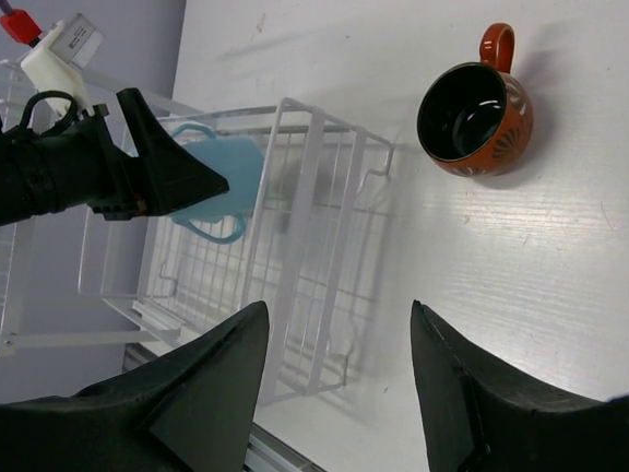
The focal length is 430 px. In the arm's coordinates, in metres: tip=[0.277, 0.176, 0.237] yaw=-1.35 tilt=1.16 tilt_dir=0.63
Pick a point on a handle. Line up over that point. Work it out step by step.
Handle: at (498, 40)
Spot straight below the gripper: (555, 314)
Error right in the image ≈ -0.008 m
Error up in the image ≈ 0.192 m
Image right, in the arm's axes = (cos(yaw), sin(yaw)) = (cos(-1.35), sin(-1.35)) = (0.219, -0.976)
Image up, in the arm's axes = (-sin(yaw), cos(yaw)) = (0.976, 0.219)
Move = error right × image right + error up × image up = -0.008 × (0.219, -0.976) + 0.192 × (0.976, 0.219) = (0.186, 0.050) m
New position = tip + move = (0.277, 0.176) + (0.186, 0.050) = (0.463, 0.226) m
Length of the move = √(0.186² + 0.050²) = 0.193 m
Lined up already (within 0.02 m)? 0.193 ≥ 0.02, so no
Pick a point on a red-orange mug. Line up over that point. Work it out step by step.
Red-orange mug: at (476, 111)
Spot straight below the gripper: (555, 314)
Error right in the image ≈ -0.045 m
Error up in the image ≈ 0.164 m
Image right, in the arm's axes = (cos(yaw), sin(yaw)) = (cos(-1.35), sin(-1.35)) = (0.219, -0.976)
Image up, in the arm's axes = (-sin(yaw), cos(yaw)) = (0.976, 0.219)
Move = error right × image right + error up × image up = -0.045 × (0.219, -0.976) + 0.164 × (0.976, 0.219) = (0.150, 0.080) m
New position = tip + move = (0.277, 0.176) + (0.150, 0.080) = (0.427, 0.256) m
Length of the move = √(0.150² + 0.080²) = 0.170 m
Lined up already (within 0.02 m)? 0.170 ≥ 0.02, so no
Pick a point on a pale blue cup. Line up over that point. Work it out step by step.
Pale blue cup: at (233, 157)
Spot straight below the gripper: (555, 314)
Error right in the image ≈ -0.261 m
Error up in the image ≈ 0.154 m
Image right, in the arm's axes = (cos(yaw), sin(yaw)) = (cos(-1.35), sin(-1.35)) = (0.219, -0.976)
Image up, in the arm's axes = (-sin(yaw), cos(yaw)) = (0.976, 0.219)
Move = error right × image right + error up × image up = -0.261 × (0.219, -0.976) + 0.154 × (0.976, 0.219) = (0.093, 0.288) m
New position = tip + move = (0.277, 0.176) + (0.093, 0.288) = (0.370, 0.464) m
Length of the move = √(0.093² + 0.288²) = 0.303 m
Lined up already (within 0.02 m)? 0.303 ≥ 0.02, so no
